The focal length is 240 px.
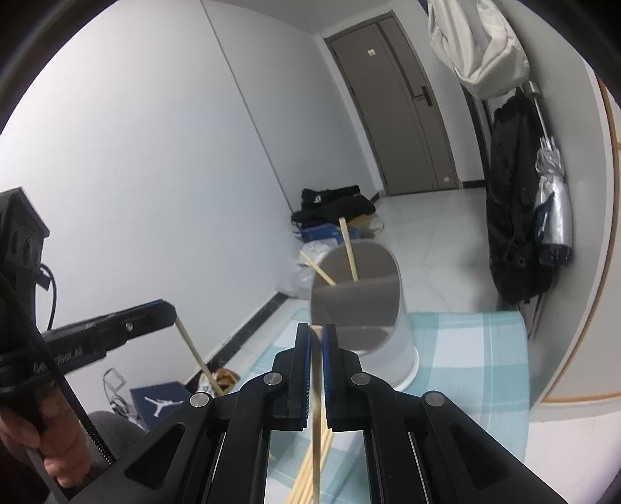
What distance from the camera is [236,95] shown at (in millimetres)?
1106

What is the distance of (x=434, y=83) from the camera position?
153.7 cm

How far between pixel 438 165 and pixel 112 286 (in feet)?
8.875

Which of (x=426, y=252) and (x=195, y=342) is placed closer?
(x=195, y=342)

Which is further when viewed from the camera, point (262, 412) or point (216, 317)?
point (216, 317)

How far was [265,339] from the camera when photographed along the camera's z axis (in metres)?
1.166

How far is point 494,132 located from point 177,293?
1.209 metres

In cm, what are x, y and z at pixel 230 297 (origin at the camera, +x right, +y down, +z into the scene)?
(-44.3, 14.6, 115.9)

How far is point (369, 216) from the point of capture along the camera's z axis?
1.595 meters

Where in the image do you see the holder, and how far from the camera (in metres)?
[404,341], 0.242 metres

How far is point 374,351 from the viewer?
0.223 meters

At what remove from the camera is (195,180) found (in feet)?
3.222

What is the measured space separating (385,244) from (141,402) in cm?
166.5

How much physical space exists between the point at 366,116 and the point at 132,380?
286.1cm

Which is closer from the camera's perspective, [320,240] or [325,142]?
[320,240]

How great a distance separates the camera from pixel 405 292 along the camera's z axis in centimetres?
109.1

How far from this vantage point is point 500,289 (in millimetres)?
456

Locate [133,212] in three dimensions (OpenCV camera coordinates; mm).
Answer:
(-768, -235, 760)
